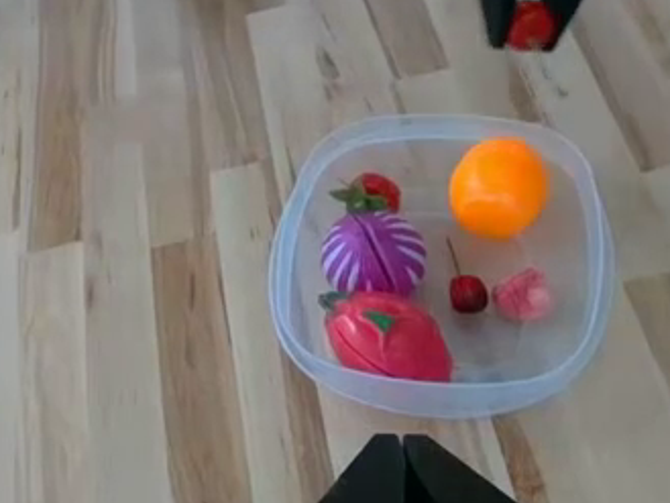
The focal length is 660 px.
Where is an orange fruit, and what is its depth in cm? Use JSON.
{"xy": [501, 176], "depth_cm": 35.6}
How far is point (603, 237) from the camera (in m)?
0.38
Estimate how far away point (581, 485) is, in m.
0.33
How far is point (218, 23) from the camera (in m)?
0.49
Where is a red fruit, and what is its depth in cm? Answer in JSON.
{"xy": [383, 337], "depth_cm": 33.1}
